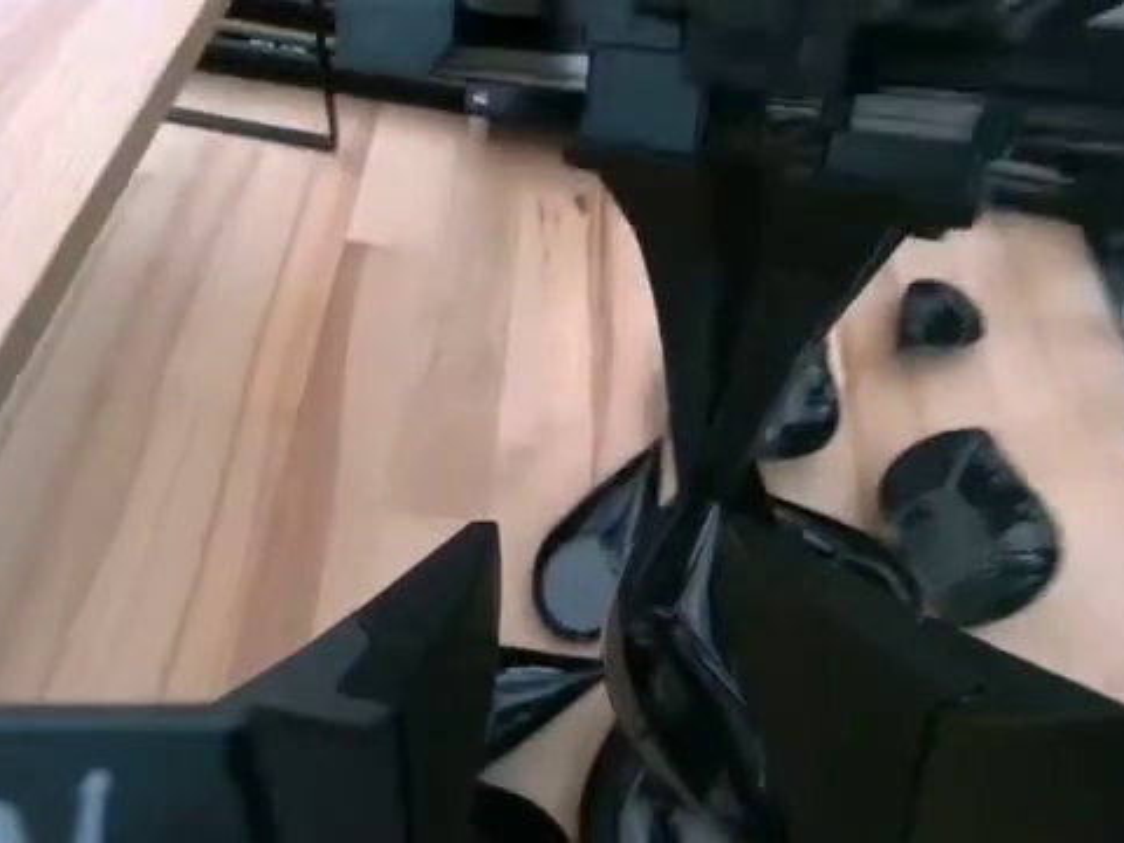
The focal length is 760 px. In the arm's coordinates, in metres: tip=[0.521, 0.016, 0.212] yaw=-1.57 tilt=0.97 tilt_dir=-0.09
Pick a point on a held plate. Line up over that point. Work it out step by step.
Held plate: pixel (663, 668)
Spot straight below the gripper: (503, 794)
Offset right in the picture ≈ 0.017 m
Offset up in the picture ≈ -0.003 m
Picture right, in the arm's axes = (cos(yaw), sin(yaw)) = (cos(-1.57), sin(-1.57)) = (0.001, -1.000)
Picture up, in the arm's axes = (-sin(yaw), cos(yaw)) = (1.000, 0.001)
Move = offset right × picture right + offset up × picture up = 0.017 × (0.001, -1.000) + (-0.003) × (1.000, 0.001) = (-0.003, -0.017) m
New position = tip + move = (0.521, 0.016) + (-0.003, -0.017) = (0.518, -0.001) m
Distance to move = √((-0.003)² + (-0.017)²) = 0.017 m
Lined up already (within 0.02 m)? 0.017 < 0.02, so yes
